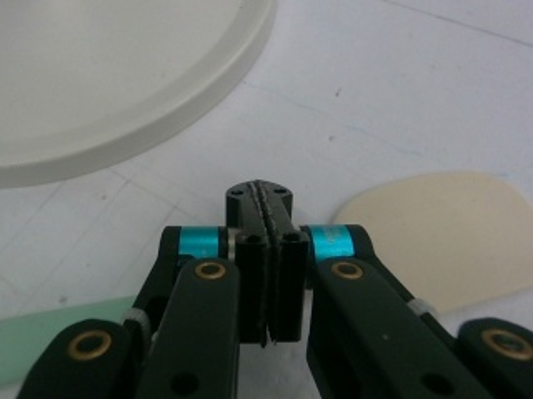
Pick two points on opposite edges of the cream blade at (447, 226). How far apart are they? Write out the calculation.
Actual size ≈ 4.3 cm
Endpoints: (431, 173), (471, 303)
Apparent size = √((471 − 431)² + (303 − 173)²) = 136 px
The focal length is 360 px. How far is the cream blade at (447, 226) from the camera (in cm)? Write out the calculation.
Distance = focal length × actual size ÷ apparent size = 360 × 4.3 ÷ 136 = 11.4 cm
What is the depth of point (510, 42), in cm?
14.8
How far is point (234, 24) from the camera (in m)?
0.14
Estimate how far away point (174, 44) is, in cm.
14.1
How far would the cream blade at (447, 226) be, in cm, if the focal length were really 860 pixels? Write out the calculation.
Distance = focal length × actual size ÷ apparent size = 860 × 4.3 ÷ 136 = 27.2 cm
